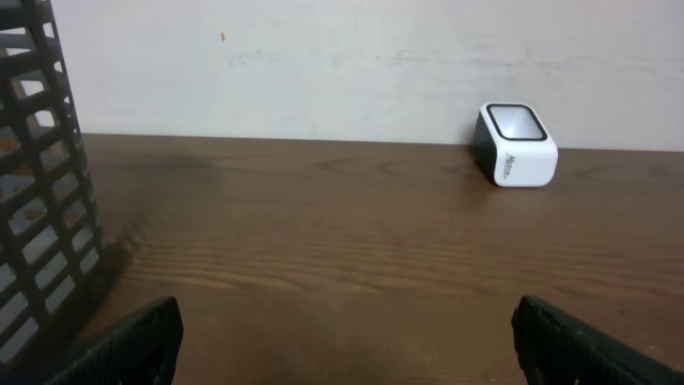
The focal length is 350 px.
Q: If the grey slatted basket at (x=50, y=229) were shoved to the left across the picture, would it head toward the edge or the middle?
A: the edge
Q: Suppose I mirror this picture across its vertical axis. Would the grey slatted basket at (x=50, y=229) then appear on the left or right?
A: right
